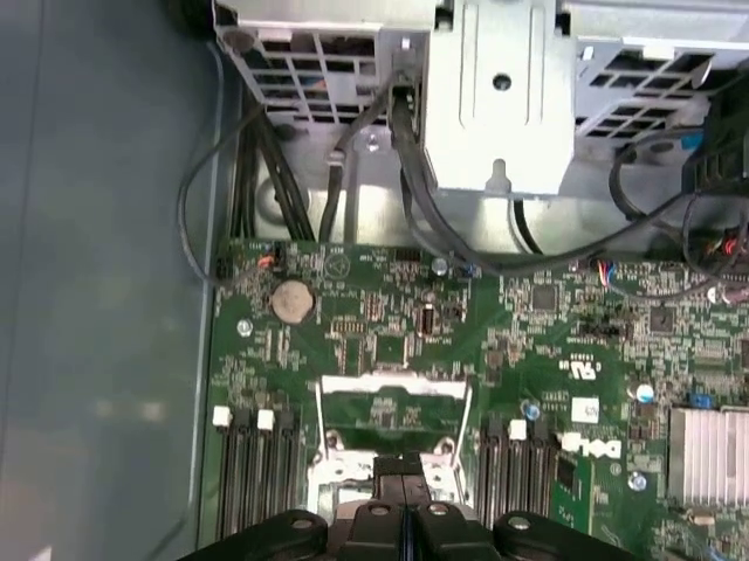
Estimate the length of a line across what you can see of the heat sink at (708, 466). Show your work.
Actual span ≈ 4.3 cm
Edge pixels: (708, 505), (710, 410)
Apparent span = √((710 - 708)² + (505 - 410)²) = 95 px
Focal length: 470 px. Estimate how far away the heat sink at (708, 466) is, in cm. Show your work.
Depth = focal length × actual span / apparent span = 470 × 4.3 / 95 = 21.3 cm
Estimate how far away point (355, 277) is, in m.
0.230
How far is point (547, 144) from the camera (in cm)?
14.8
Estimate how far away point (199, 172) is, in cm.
20.7
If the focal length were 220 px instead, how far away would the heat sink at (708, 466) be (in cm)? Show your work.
Depth = focal length × actual span / apparent span = 220 × 4.3 / 95 = 10.0 cm
